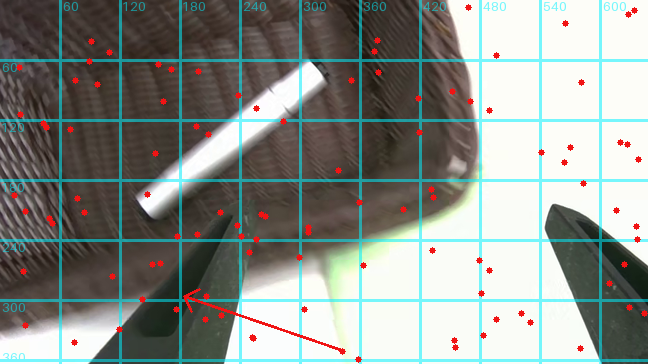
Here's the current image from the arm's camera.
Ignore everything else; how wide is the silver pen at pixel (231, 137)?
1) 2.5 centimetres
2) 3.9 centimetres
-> 1) 2.5 centimetres
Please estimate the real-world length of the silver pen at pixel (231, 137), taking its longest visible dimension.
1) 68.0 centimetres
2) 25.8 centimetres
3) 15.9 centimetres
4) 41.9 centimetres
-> 3) 15.9 centimetres
